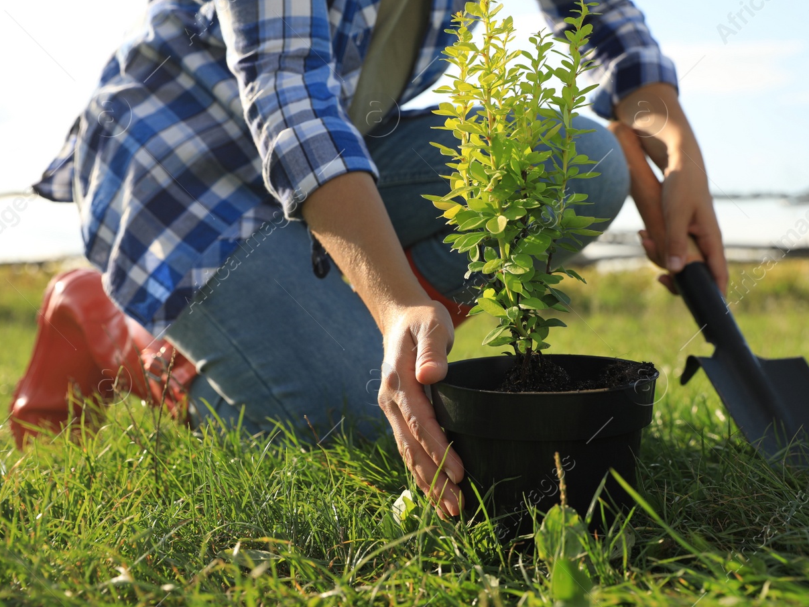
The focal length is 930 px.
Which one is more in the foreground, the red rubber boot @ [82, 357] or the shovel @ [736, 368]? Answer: the shovel
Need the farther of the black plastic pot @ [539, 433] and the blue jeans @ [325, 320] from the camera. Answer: the blue jeans
